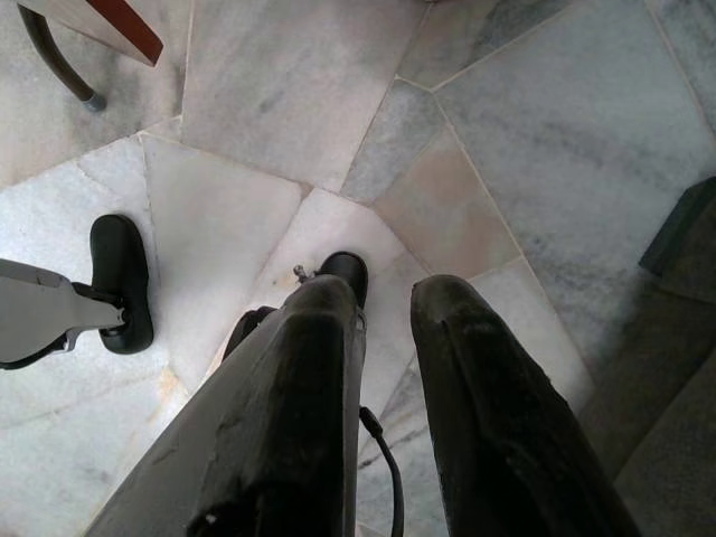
The floor tiles at pixel (537, 101) has a depth from the camera of 23.9 inches.
Measured from the camera, pixel (273, 271) is 25.4 inches away.
The straight-line distance between pixel (660, 454) and pixel (139, 120) is 28.2 inches.
